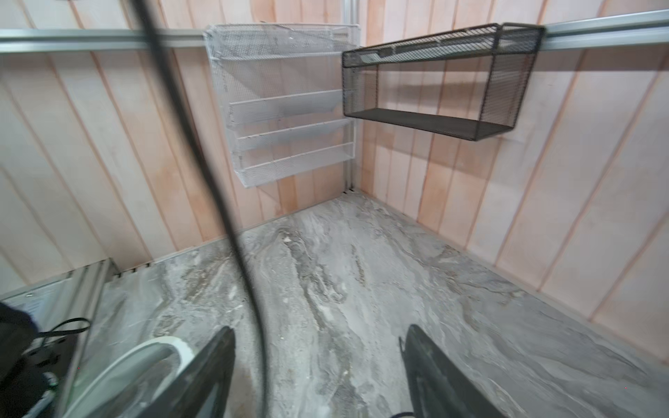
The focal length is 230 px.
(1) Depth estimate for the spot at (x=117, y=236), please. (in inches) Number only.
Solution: 23.0
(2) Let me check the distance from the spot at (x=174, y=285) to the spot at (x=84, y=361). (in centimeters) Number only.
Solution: 16.0
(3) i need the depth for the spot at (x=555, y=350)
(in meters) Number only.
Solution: 0.337
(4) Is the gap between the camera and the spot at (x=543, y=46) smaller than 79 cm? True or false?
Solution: true
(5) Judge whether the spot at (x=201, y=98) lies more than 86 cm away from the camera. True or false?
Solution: false
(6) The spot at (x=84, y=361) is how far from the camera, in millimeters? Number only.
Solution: 374
